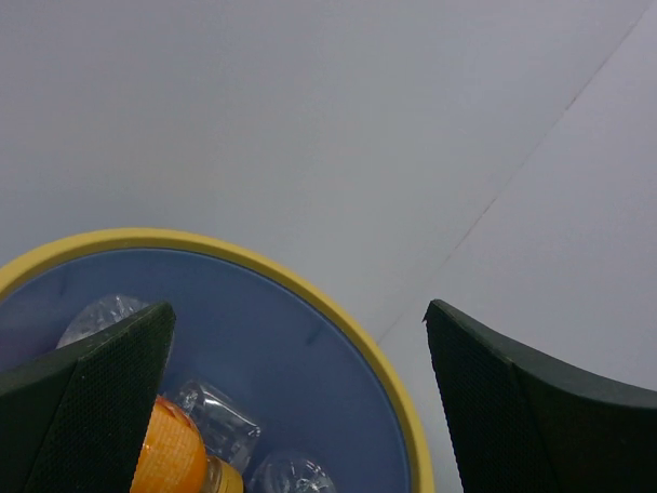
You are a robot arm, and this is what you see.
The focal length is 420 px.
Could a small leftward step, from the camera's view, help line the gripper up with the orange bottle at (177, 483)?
Yes
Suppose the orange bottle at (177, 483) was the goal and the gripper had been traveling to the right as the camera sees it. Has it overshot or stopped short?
Overshot
